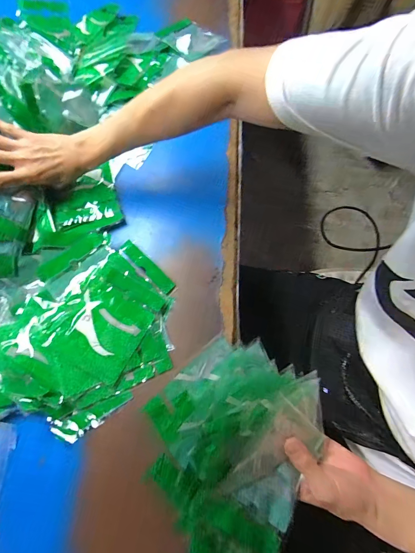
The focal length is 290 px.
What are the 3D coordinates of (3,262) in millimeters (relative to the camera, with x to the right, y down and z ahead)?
(-295, -22, 397)

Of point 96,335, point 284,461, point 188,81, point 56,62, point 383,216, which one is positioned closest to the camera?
point 188,81

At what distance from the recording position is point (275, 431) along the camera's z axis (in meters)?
0.345

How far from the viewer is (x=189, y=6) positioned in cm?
80.8

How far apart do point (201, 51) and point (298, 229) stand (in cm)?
77.6

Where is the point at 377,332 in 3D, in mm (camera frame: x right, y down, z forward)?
(215, 67, 409)

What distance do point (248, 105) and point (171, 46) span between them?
0.411m

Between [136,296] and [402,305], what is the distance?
31.7cm

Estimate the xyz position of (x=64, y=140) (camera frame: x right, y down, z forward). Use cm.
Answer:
(-22.0, -20.9, 40.8)

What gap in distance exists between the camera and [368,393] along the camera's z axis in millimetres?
461

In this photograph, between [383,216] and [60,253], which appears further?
[383,216]

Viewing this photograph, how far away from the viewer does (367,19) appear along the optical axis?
141.9 cm

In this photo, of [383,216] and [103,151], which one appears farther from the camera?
[383,216]

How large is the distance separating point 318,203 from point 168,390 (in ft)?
3.862

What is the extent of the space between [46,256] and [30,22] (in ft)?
1.713

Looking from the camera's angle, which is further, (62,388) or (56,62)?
(56,62)

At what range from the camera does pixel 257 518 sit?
33.9cm

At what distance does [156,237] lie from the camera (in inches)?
17.93

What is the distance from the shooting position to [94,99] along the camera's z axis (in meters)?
0.544

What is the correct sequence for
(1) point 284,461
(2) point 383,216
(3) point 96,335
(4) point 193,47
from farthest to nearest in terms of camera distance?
1. (2) point 383,216
2. (4) point 193,47
3. (3) point 96,335
4. (1) point 284,461

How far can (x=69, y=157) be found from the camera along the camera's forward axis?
1.309 ft

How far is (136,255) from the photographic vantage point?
433mm

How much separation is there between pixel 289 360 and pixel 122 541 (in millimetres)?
458
